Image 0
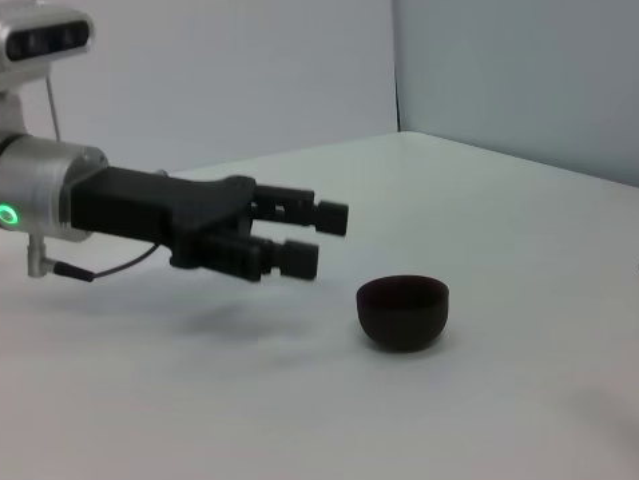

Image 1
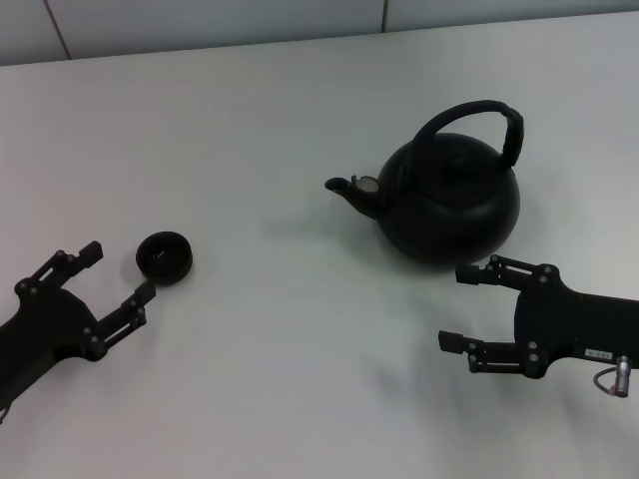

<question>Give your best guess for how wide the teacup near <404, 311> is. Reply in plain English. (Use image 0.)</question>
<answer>Around 0.048 m across.</answer>
